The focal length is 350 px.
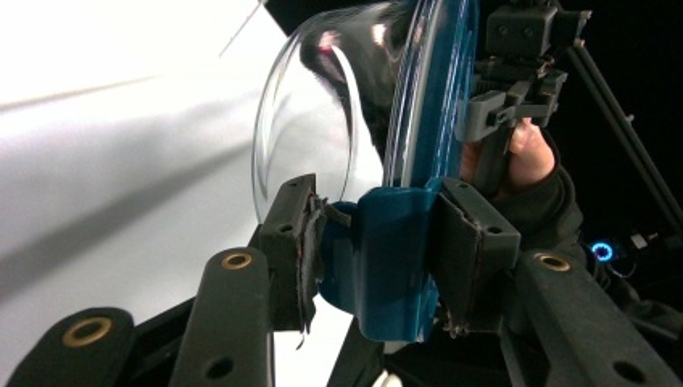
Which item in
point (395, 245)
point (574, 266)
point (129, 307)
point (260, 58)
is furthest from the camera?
point (260, 58)

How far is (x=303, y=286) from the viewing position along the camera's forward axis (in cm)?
8.0

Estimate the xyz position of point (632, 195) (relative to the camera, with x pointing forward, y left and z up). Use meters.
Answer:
(1.029, -0.862, -0.006)

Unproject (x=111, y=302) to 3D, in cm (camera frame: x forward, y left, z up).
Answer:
(17.8, 11.8, -5.6)

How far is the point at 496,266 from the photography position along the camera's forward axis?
71 mm

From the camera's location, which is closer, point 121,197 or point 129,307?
point 129,307

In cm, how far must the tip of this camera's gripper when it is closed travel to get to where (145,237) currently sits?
15.8

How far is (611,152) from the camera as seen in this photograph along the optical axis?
990 mm

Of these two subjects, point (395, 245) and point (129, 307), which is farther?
point (129, 307)

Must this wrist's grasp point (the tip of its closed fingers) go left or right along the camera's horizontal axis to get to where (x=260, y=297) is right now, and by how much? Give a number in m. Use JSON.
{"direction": "left", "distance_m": 0.024}

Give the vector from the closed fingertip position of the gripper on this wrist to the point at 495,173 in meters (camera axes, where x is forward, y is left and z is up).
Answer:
(0.181, -0.120, 0.025)

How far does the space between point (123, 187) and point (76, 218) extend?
33 mm

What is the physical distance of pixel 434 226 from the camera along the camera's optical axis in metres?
0.094

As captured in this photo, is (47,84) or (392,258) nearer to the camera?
(392,258)

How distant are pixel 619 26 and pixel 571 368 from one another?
115.8cm

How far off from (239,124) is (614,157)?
1.105m

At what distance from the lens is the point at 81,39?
22.4 cm

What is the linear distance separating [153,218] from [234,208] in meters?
0.062

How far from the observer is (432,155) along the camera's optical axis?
0.326 feet

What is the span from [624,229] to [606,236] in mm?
51

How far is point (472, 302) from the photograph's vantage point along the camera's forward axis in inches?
2.90

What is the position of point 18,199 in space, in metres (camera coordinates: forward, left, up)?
(0.170, 0.158, -0.003)

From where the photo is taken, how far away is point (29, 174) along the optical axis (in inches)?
7.03

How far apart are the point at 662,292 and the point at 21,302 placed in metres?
1.442

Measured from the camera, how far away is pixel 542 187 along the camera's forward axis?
0.322m

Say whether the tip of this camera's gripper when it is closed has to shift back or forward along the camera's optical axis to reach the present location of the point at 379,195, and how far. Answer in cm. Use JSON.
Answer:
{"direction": "back", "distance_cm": 2.3}

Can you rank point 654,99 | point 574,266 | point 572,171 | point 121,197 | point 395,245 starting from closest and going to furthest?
1. point 574,266
2. point 395,245
3. point 121,197
4. point 654,99
5. point 572,171
